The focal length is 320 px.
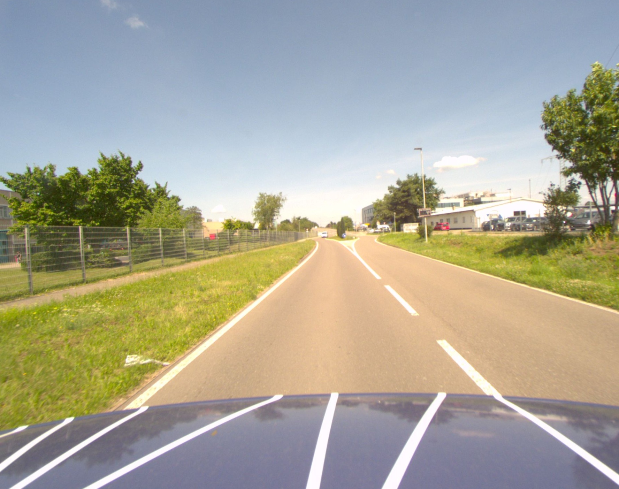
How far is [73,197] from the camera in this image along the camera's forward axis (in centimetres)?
2198

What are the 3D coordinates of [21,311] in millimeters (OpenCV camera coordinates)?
(-6618, 1554, 8022)

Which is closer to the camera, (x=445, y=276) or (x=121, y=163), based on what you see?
(x=445, y=276)

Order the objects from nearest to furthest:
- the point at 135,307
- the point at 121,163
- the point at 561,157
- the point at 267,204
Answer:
the point at 135,307 < the point at 561,157 < the point at 121,163 < the point at 267,204

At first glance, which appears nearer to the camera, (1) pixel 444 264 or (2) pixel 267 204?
(1) pixel 444 264

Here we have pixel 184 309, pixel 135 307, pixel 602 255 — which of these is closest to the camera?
pixel 184 309

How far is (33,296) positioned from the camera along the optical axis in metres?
10.1

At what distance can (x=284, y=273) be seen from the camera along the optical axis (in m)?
13.0

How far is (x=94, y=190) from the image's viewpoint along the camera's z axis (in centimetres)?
2184

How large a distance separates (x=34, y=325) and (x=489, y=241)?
20.5 m

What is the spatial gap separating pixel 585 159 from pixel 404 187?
50.6m

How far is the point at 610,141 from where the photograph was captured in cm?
1109

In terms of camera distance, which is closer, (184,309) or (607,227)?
(184,309)

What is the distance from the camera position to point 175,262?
66.6 ft

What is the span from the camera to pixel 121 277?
13771 mm

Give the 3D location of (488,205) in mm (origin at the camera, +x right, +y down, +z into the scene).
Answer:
(36695, -7824, 61690)

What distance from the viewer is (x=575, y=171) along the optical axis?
34.8 ft

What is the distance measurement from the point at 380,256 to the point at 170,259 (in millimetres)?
13519

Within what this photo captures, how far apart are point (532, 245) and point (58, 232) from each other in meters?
28.4

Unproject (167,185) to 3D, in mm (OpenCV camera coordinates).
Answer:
(-16842, -7089, 39759)

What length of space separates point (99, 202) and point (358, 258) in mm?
17931

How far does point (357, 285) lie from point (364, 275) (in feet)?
6.41

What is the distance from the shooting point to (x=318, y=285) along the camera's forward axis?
10.1m
